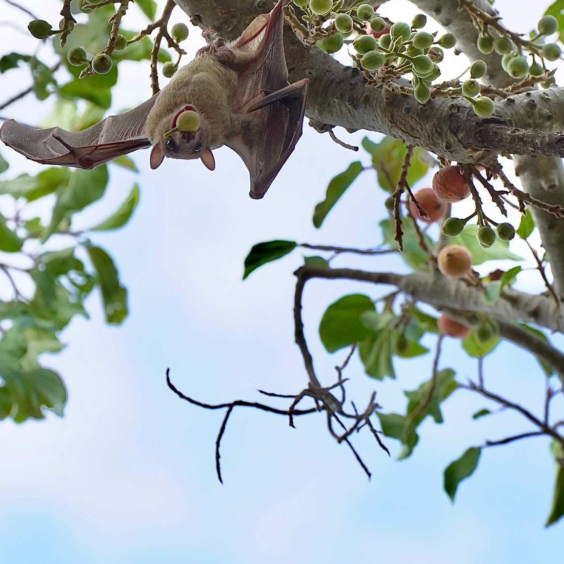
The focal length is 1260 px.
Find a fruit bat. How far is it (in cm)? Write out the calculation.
Pixel: (198, 111)
Endpoints: (27, 157), (307, 83)
Size in the image = sqrt((307 - 27)^2 + (157 - 83)^2) = 290 px
True size: about 29.0 cm
Depth = focal length * true size / size in the image = 1260 * 29.0 / 290 = 126.0 cm
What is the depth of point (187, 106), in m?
1.20
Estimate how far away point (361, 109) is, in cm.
138.8
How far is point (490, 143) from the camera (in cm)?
124.9
